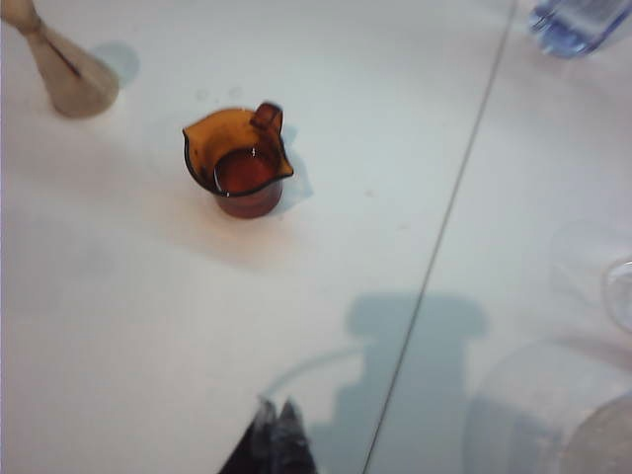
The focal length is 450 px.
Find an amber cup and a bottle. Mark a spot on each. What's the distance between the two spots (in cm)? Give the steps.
Amber cup: pixel (235, 158), depth ≈ 31.8 cm
Bottle: pixel (569, 29), depth ≈ 34.8 cm
Difference across the image ≈ 27.3 cm
Depth difference = 34.8 − 31.8 = 3.0 cm
Distance = √(difference across the image² + depth difference²) = √(27.3² + 3.0²) = 27.5 cm
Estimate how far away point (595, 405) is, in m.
0.293
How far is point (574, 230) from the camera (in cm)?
32.6
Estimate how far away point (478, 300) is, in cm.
31.0
